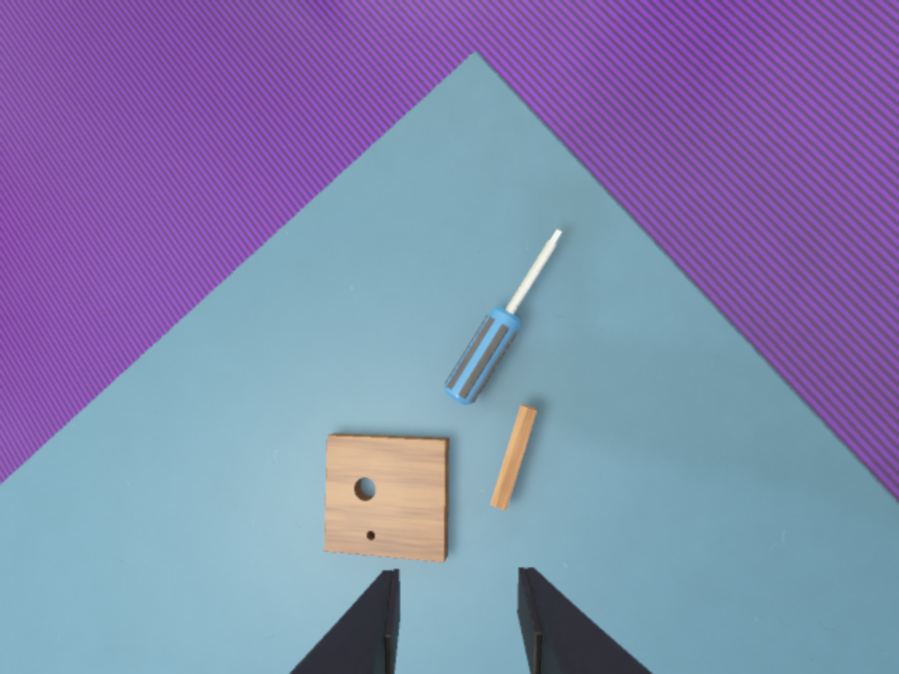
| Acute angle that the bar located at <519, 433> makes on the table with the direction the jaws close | 72° |
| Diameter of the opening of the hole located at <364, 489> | 1.8 cm |
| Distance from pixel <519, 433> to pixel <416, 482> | 8.8 cm |
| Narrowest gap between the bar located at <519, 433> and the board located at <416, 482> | 3.5 cm |
